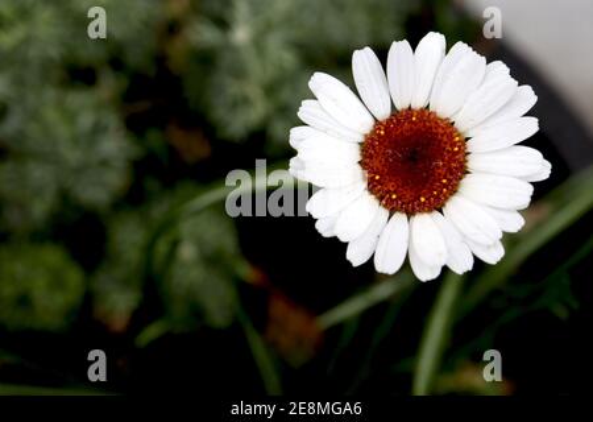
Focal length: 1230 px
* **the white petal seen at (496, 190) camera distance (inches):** 7.6
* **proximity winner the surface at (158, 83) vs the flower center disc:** flower center disc
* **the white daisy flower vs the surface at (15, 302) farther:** surface at (15, 302)
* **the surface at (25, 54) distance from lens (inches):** 10.1
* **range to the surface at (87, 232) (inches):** 11.3
